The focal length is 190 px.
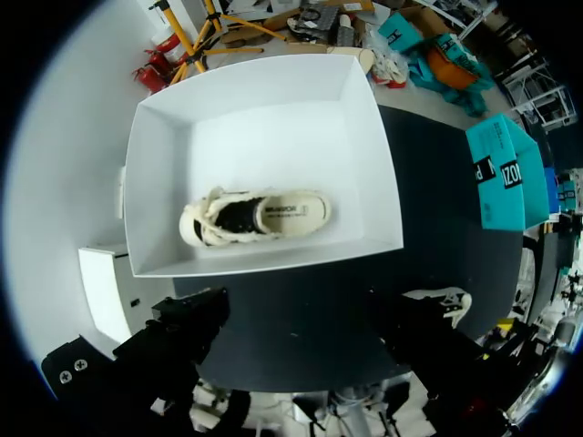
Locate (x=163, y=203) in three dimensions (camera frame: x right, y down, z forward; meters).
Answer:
(-0.254, -0.038, 0.301)

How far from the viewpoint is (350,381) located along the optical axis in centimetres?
34.8

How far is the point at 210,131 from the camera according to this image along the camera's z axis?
33.6cm

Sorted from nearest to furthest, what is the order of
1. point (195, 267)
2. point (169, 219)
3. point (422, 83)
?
point (195, 267), point (169, 219), point (422, 83)

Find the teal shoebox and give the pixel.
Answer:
(506, 174)

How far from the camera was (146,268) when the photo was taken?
0.766ft

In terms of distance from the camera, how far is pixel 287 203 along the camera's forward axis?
31.4 cm

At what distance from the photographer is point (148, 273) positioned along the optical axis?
0.22m

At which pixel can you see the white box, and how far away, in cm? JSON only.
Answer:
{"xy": [165, 137], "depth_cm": 29.8}

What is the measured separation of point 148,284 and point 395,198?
5.013 feet

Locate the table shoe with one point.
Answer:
[464, 301]

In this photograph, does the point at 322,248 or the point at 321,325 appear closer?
the point at 322,248

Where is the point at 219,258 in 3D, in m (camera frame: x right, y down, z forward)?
(-0.141, 0.062, 0.325)

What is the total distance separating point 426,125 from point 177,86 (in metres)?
0.53

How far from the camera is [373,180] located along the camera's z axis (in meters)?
0.27

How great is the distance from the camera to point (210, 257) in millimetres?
336

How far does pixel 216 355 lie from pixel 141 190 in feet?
1.26

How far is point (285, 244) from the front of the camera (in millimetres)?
339

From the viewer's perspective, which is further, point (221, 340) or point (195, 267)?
point (221, 340)

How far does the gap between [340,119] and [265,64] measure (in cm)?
18.7
